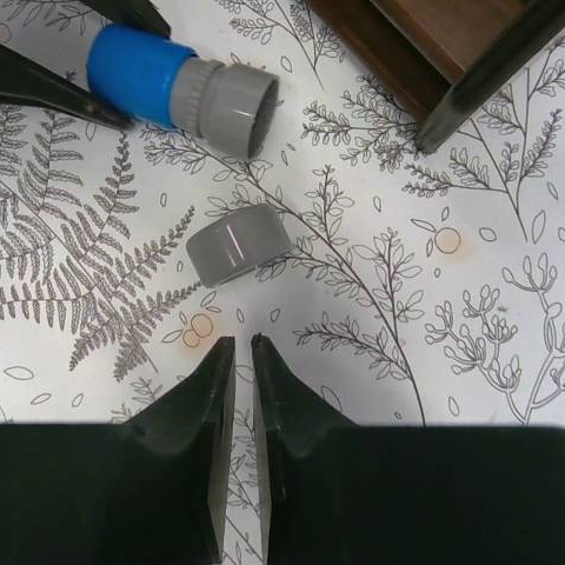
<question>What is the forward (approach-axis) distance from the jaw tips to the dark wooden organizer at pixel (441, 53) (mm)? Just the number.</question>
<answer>44</answer>
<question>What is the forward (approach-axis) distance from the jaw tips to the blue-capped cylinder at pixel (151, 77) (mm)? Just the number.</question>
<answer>65</answer>
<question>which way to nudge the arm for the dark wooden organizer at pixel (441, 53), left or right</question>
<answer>right</answer>
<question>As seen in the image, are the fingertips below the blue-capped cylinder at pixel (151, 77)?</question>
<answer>yes</answer>
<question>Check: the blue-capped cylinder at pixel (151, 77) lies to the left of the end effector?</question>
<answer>yes</answer>
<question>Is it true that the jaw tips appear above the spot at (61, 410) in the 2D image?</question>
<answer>yes</answer>
